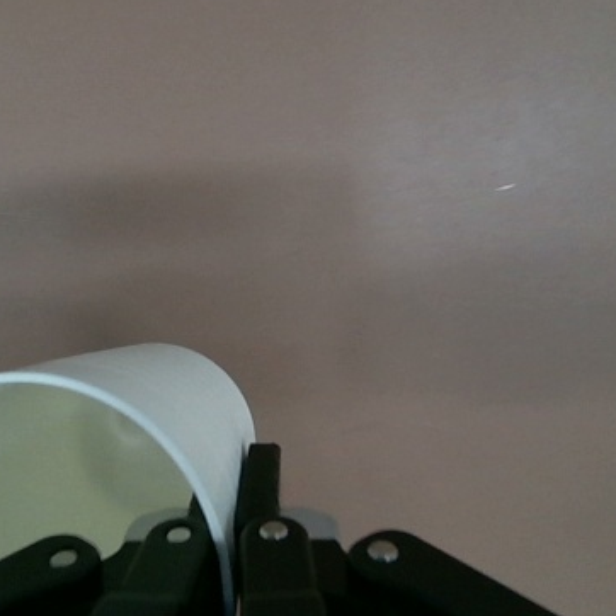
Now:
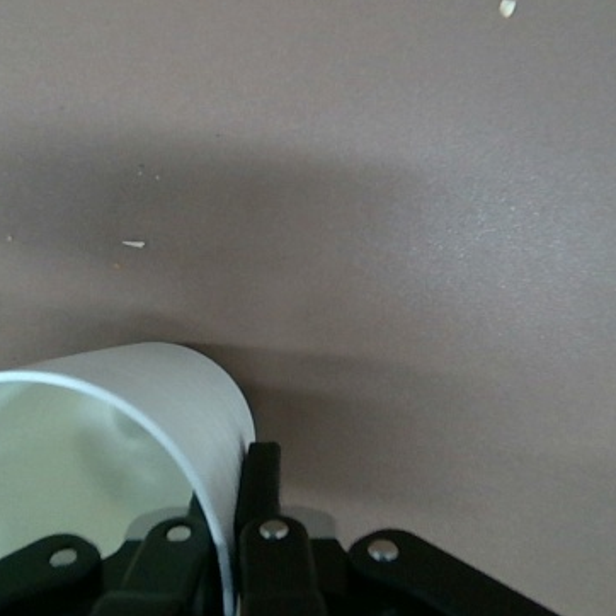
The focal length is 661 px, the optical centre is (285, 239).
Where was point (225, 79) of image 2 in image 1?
[540, 71]
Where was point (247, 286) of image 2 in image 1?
[584, 192]
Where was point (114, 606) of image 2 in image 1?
on the gripper
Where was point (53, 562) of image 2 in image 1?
on the gripper
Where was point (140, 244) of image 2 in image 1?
[512, 185]
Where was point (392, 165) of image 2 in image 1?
out of view
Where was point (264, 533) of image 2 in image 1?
on the gripper
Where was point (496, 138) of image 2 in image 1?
out of view
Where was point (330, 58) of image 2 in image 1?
[601, 42]
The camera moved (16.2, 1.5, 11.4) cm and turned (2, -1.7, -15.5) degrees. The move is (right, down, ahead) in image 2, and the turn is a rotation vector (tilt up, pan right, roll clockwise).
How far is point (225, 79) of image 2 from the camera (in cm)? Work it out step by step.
Match in image 1: (540, 71)
Lens distortion: small
Corrected for the turn = (540, 71) rotated by (-2, 1.7, 15.5) degrees = (594, 170)
Parallax in x = 594 - 225 = 369 px
Pixels from centre = 594 - 285 = 309 px
Depth = (focal length · move right - pixels from centre · move ahead) / parallax = (661 · 16.2 - 309 · 11.4) / 369 = (10708.2 - 3522.6) / 369 = 7185.6 / 369 = 19.5 cm
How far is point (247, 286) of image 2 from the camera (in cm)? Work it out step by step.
Match in image 1: (584, 192)
Lens distortion: small
Corrected for the turn = (584, 192) rotated by (-2, 1.7, 15.5) degrees = (606, 300)
Parallax in x = 606 - 247 = 359 px
Pixels from centre = 606 - 285 = 321 px
Depth = (focal length · move right - pixels from centre · move ahead) / parallax = (661 · 16.2 - 321 · 11.4) / 359 = (10708.2 - 3659.4) / 359 = 7048.8 / 359 = 19.6 cm
